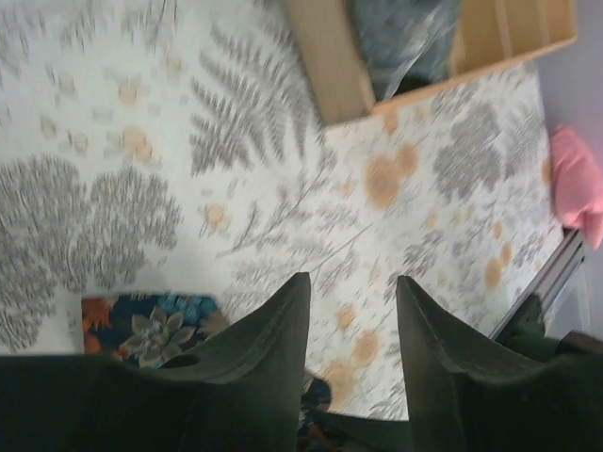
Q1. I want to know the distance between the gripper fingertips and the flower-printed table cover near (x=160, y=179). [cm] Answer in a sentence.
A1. The gap between the jaw tips and the flower-printed table cover near (x=160, y=179) is about 14.1 centimetres.

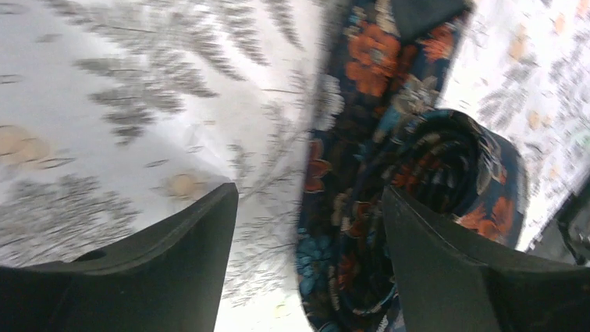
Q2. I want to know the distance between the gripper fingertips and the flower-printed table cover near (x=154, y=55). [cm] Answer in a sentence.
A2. The gap between the jaw tips and the flower-printed table cover near (x=154, y=55) is about 8.3 centimetres.

